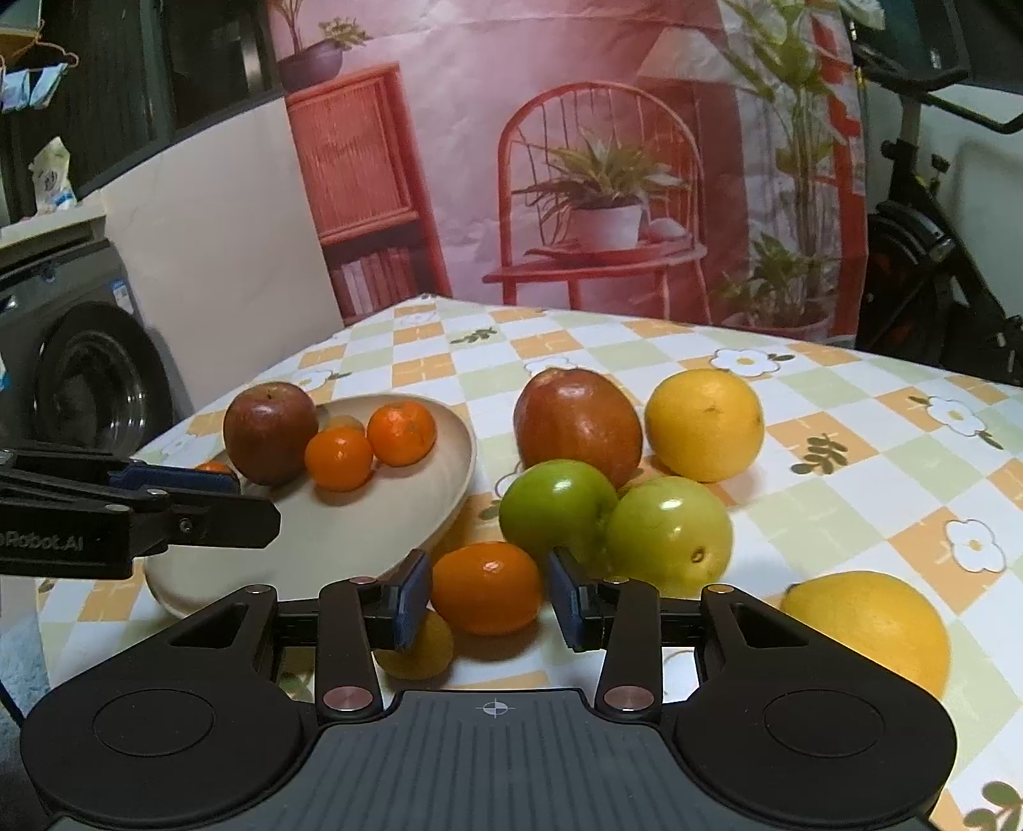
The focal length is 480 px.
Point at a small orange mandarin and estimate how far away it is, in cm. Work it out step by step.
Position in the image: (339, 454)
Edge pixels: (338, 427), (338, 491)
Apparent span = 491 - 427 = 64 px
Real span ~ 3.6 cm
Distance from the camera = focal length * real span / apparent span = 480 * 3.6 / 64 = 27.0 cm
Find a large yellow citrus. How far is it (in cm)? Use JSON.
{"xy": [704, 417], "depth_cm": 19.6}
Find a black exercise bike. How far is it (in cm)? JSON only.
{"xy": [889, 318], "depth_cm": 88.5}
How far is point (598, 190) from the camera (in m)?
0.776
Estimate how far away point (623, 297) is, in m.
0.891
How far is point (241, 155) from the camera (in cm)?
89.1
